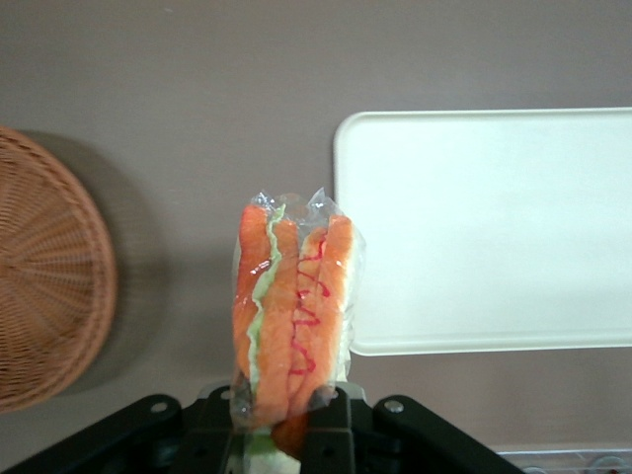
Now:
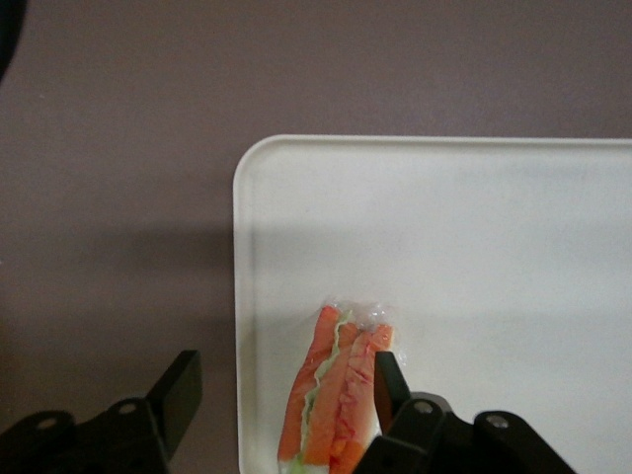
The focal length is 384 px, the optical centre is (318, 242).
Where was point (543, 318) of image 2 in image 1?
[526, 221]
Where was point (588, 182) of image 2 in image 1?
[548, 135]
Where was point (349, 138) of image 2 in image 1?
[405, 113]
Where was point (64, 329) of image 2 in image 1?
[220, 246]
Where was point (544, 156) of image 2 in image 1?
[522, 120]
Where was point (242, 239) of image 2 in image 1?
[339, 179]
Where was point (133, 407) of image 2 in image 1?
on the gripper
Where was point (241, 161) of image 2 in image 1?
[339, 129]
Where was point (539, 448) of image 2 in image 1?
on the gripper
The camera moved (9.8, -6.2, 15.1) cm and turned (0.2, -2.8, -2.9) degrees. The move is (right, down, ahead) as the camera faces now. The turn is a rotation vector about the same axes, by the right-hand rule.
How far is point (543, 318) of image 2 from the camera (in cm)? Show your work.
Match in image 1: (526, 221)
Lens distortion: small
Corrected for the turn = (526, 221) rotated by (-0.2, 2.8, 2.9) degrees = (552, 233)
Shift in y = 233 - 318 = -85 px
Pixels from centre = 233 - 242 = -9 px
Depth = (focal length × move down - pixels from centre × move ahead) / shift = (384 × (-6.2) - (-9) × 15.1) / (-85) = (-2380.8 - (-135.9)) / (-85) = -2244.9 / (-85) = 26.4 cm
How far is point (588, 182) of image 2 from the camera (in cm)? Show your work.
Match in image 1: (548, 135)
Lens distortion: small
Corrected for the turn = (548, 135) rotated by (-0.2, 2.8, 2.9) degrees = (579, 146)
Shift in y = 146 - 182 = -36 px
Pixels from centre = 146 - 242 = -96 px
Depth = (focal length × move down - pixels from centre × move ahead) / shift = (384 × (-6.2) - (-96) × 15.1) / (-36) = (-2380.8 - (-1449.6)) / (-36) = -931.2 / (-36) = 25.9 cm
